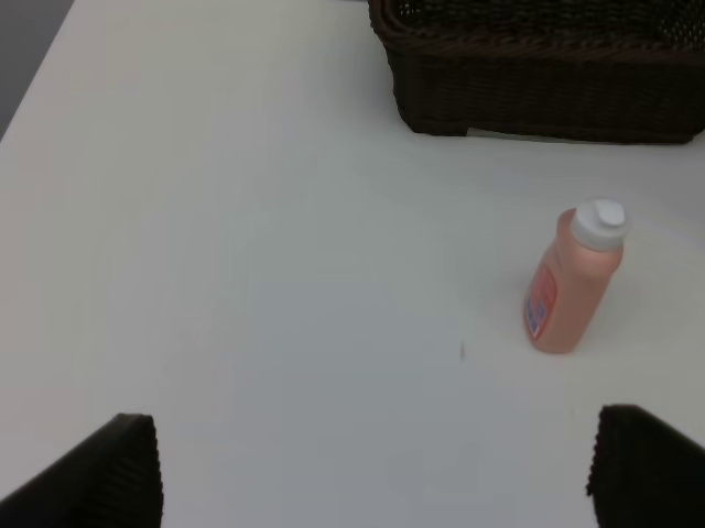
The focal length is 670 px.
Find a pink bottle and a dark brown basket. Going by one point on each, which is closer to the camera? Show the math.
Pink bottle: at (578, 264), depth ≈ 34.2 cm
Dark brown basket: at (588, 70), depth ≈ 45.7 cm
Comparison: 34.2 < 45.7
Closer to the camera: pink bottle
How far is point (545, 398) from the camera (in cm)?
39.4
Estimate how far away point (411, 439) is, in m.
0.377
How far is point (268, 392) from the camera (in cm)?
39.3
